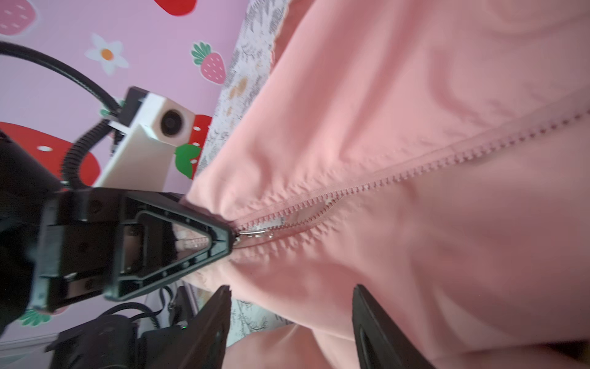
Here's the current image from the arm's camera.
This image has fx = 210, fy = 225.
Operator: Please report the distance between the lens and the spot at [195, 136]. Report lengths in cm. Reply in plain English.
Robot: I'd estimate 54.4 centimetres.
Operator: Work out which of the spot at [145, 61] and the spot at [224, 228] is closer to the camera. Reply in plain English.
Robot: the spot at [224, 228]
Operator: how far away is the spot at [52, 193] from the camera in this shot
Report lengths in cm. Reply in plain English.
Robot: Its depth is about 11.0 centimetres.
